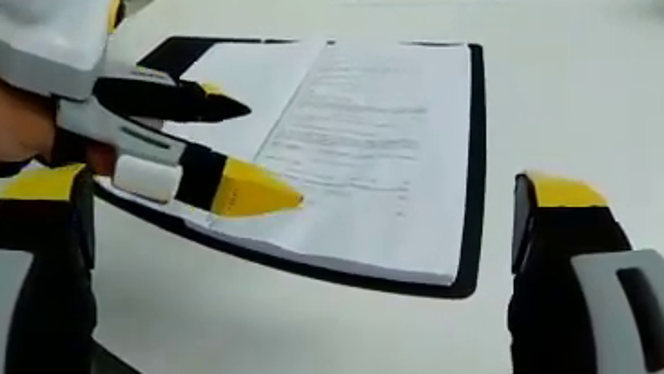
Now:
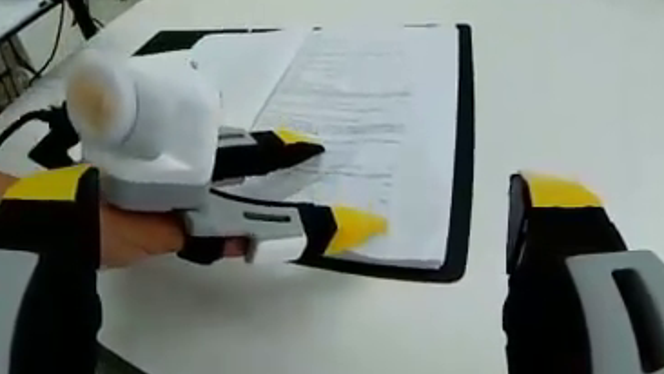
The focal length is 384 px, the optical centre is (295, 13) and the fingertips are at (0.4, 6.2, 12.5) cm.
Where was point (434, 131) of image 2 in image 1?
[448, 148]
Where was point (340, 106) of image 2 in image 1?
[356, 120]
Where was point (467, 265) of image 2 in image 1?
[477, 281]
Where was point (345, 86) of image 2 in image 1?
[361, 100]
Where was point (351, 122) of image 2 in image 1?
[367, 136]
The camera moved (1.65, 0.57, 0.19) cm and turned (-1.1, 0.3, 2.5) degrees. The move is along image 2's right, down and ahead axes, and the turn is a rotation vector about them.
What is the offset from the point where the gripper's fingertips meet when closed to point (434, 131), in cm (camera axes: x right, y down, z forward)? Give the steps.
Same point in image 1: (448, 148)
Lens distortion: too large to triangulate
Depth by eye ≈ 28.7 cm
Right of the camera ≈ 11.3 cm
Down from the camera ≈ 9.6 cm
From the fingertips = (right, down, depth) - fingertips = (11.3, 9.6, 28.7) - (0.4, 6.2, 12.5) = (10.9, 3.4, 16.2) cm
Between the fingers? no
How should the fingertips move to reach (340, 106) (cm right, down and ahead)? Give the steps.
Same point in image 1: (356, 120)
Lens distortion: too large to triangulate
Depth by eye ≈ 34.6 cm
Right of the camera ≈ 4.1 cm
Down from the camera ≈ 8.6 cm
From the fingertips = (right, down, depth) - fingertips = (4.1, 8.6, 34.6) - (0.4, 6.2, 12.5) = (3.7, 2.4, 22.1) cm
Between the fingers? no
